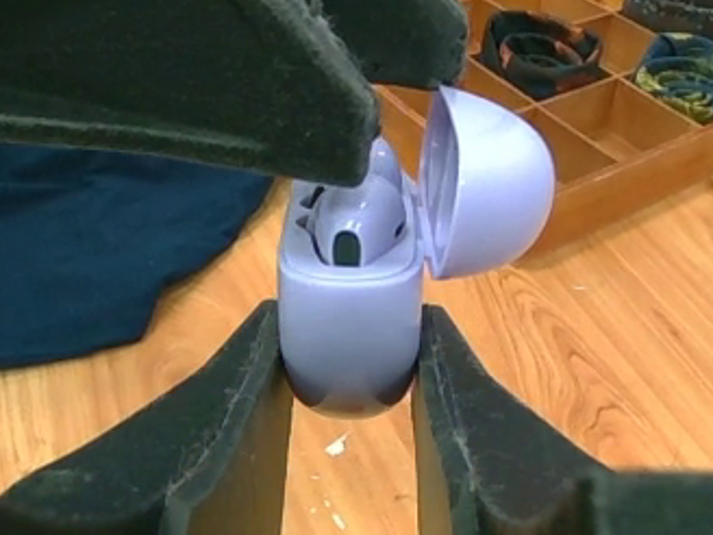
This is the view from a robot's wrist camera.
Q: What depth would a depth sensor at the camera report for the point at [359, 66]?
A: 5.6 inches.
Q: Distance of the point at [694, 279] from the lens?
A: 21.1 inches.
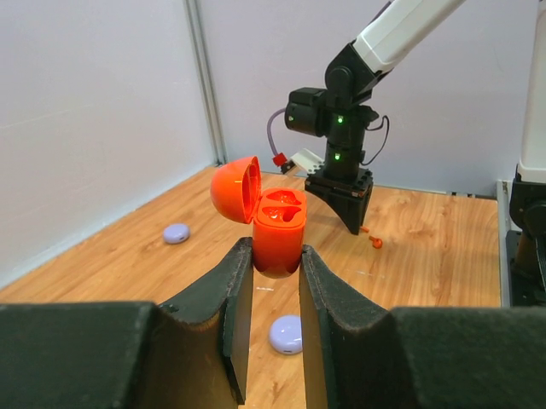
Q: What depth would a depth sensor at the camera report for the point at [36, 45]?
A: 22.3 inches.
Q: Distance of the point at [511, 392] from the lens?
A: 1.1 inches.
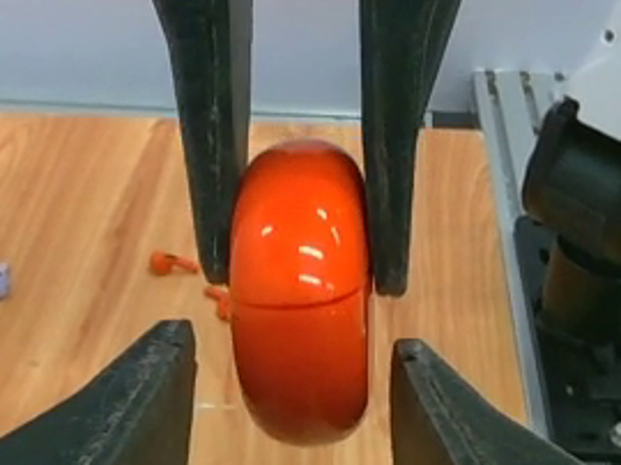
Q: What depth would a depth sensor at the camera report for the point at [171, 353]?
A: 5.0 inches.
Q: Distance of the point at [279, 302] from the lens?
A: 4.9 inches.
